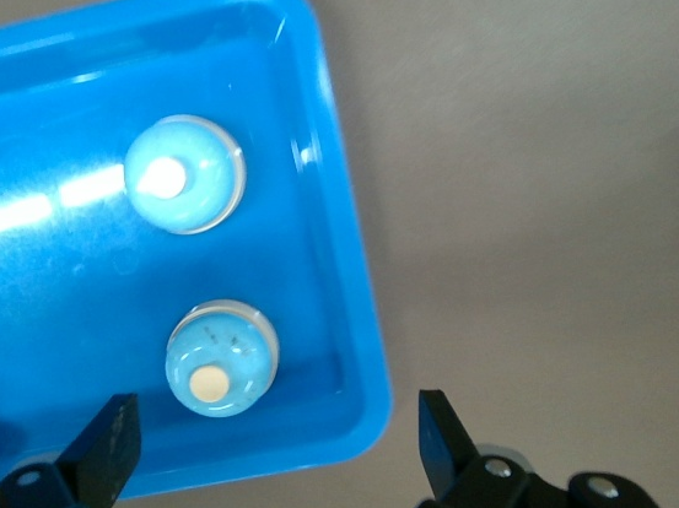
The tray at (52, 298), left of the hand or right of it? Left
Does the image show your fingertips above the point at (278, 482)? Yes
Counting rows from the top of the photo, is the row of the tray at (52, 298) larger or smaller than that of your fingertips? Smaller
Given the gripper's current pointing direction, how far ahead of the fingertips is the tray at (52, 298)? 4.9 in
